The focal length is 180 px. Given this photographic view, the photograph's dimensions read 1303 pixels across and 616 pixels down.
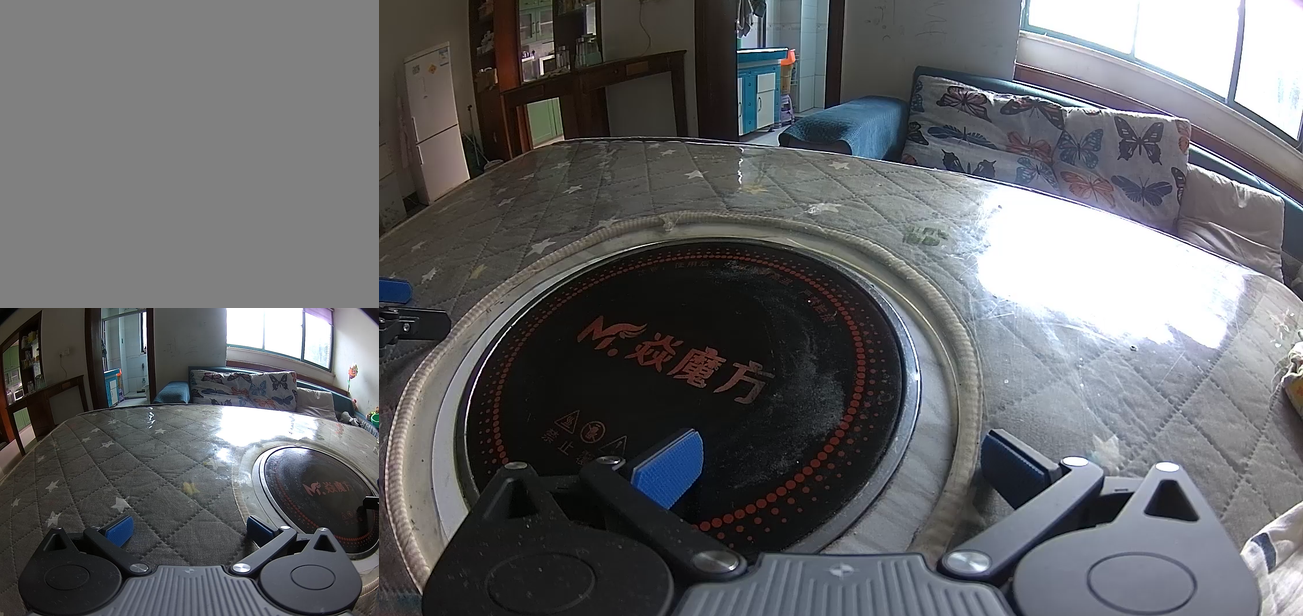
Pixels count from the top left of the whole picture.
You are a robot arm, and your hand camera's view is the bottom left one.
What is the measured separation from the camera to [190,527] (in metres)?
0.153

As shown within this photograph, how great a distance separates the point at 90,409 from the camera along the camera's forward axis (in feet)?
6.299

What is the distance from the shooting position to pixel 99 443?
0.936 feet

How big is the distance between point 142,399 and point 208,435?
317.5cm

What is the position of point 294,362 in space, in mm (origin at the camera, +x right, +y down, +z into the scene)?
(1590, -1741, 1934)

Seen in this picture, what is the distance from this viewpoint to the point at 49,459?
0.248 m

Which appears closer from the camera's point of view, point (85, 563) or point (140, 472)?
point (85, 563)

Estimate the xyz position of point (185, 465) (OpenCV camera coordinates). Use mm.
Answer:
(-6, -14, 230)

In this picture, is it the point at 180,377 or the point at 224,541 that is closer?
the point at 224,541

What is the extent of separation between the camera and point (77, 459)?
24.5 cm

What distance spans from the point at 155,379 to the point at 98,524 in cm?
195.3

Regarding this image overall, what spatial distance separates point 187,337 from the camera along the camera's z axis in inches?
56.47

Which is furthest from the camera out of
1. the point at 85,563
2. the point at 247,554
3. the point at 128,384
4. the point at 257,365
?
the point at 128,384

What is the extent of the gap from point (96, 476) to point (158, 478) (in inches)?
3.36

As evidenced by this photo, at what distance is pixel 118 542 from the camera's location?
0.113m

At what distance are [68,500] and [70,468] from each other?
7.6 cm

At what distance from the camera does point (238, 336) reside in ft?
6.242
